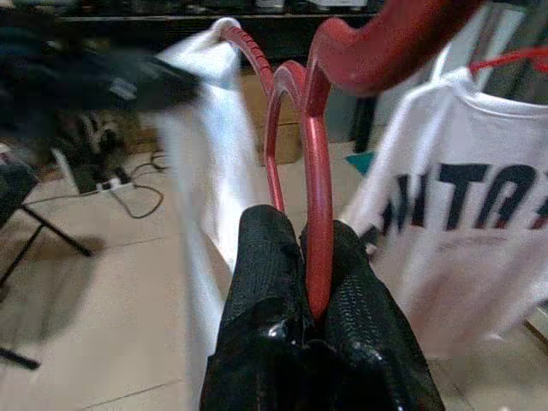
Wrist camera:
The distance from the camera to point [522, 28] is 1038mm.
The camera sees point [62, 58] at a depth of 176mm.
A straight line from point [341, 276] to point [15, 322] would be 1225mm long.
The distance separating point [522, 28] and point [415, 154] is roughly 919mm.
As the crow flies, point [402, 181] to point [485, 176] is 114mm.
